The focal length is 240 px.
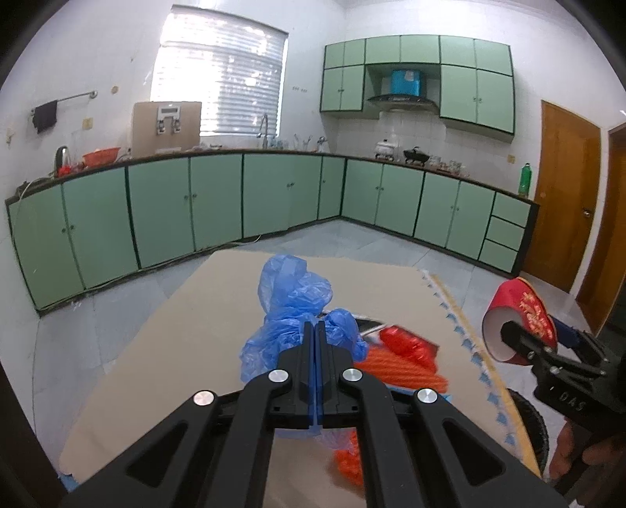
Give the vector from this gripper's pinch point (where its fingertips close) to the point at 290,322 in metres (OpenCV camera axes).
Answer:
(-0.013, -0.003, 0.002)

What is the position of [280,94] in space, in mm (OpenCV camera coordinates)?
(-371, -1864, 2100)

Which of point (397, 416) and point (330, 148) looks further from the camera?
point (330, 148)

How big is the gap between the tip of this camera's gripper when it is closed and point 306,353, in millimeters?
36

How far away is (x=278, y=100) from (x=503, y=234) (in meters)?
2.62

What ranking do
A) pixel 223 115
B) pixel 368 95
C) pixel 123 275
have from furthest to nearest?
pixel 368 95 > pixel 223 115 > pixel 123 275

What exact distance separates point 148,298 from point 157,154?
88.1cm

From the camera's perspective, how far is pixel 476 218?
5.874ft

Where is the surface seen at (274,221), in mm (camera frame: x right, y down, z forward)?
(-349, -395, 2071)

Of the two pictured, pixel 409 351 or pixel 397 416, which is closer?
pixel 397 416

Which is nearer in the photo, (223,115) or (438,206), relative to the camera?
(223,115)

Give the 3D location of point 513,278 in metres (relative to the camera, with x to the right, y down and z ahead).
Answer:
(1.852, 0.111, 1.659)

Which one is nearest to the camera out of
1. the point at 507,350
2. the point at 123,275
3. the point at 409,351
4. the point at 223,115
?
the point at 507,350

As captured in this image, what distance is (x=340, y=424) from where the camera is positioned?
67 mm

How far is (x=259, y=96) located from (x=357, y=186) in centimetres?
144.8

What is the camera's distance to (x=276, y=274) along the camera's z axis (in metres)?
0.18

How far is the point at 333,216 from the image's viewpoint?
2.73 meters

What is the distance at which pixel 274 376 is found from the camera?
2.99 inches

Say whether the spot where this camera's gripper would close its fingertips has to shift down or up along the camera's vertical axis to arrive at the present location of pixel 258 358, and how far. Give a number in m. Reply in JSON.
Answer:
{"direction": "down", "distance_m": 0.020}

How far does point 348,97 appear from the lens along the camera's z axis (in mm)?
2282

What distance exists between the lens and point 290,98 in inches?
86.73

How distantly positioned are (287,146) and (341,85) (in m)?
1.05

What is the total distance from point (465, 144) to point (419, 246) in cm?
131.9

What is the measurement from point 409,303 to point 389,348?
7.93 inches

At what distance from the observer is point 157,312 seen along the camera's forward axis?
1.109ft

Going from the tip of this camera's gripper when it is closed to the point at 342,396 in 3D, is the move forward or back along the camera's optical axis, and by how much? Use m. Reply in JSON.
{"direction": "back", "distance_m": 0.058}

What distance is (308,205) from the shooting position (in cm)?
231.5
